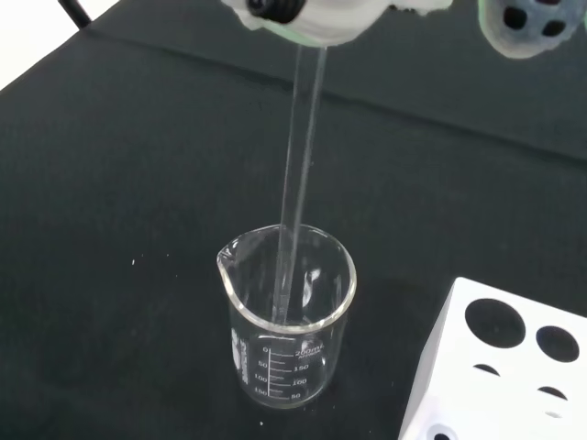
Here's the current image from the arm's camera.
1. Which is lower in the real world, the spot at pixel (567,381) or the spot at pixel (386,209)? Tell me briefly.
It's the spot at pixel (386,209).
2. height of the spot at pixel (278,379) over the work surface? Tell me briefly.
It's 1.7 inches up.
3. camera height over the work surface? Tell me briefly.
The camera is at 13.1 inches.
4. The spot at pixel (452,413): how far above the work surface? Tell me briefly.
Its height is 3.0 inches.
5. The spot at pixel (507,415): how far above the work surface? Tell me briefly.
It's 3.4 inches up.
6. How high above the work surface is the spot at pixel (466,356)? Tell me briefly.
Its height is 3.5 inches.
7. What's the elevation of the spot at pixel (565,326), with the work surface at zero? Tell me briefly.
It's 3.4 inches up.
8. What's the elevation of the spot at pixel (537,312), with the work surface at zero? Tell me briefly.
It's 3.4 inches up.
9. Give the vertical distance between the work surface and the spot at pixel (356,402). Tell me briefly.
Its height is 0.0 inches.
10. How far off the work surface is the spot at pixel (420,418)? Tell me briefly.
It's 2.5 inches up.
